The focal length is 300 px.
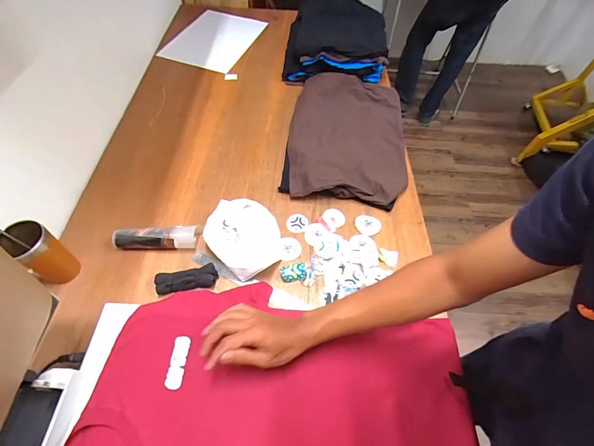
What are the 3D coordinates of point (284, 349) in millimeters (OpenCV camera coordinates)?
(-19, 191, 459)

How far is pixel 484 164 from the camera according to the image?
6.878ft

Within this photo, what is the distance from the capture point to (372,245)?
0.751 m

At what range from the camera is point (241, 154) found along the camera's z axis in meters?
0.883

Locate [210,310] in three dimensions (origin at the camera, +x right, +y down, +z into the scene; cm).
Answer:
(-15.7, 16.0, 55.3)

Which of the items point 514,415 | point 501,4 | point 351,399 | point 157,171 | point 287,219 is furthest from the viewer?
point 501,4

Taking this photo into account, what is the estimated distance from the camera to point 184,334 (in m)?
0.517

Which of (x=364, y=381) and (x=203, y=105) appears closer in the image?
(x=364, y=381)

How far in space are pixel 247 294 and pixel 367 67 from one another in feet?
2.844

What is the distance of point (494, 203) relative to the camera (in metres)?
1.892

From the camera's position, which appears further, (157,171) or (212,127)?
(212,127)

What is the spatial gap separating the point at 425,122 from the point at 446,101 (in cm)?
23.0

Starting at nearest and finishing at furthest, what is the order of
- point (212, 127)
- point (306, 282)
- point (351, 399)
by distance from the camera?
point (351, 399)
point (306, 282)
point (212, 127)

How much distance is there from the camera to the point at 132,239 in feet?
2.243

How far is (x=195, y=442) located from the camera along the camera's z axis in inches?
17.72

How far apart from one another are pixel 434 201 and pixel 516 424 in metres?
1.605

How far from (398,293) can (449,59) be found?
2.334 m

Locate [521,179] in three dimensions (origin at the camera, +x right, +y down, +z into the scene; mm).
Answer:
(1497, -287, 2024)

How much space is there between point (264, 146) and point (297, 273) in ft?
1.380

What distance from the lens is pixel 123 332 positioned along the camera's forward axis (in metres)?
0.505

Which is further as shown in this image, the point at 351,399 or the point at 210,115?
the point at 210,115

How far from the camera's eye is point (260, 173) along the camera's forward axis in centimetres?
86.4

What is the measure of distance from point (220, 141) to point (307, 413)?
74.7cm
